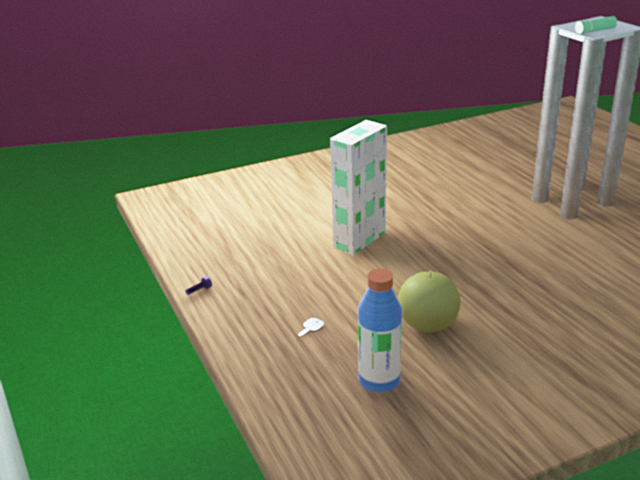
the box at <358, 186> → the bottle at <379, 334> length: 1 foot
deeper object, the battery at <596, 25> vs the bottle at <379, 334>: the battery
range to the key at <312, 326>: 4 feet
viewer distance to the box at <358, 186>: 4 feet
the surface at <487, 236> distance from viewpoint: 4 feet
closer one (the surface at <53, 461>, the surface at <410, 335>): the surface at <410, 335>
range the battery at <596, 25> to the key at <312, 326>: 2 feet
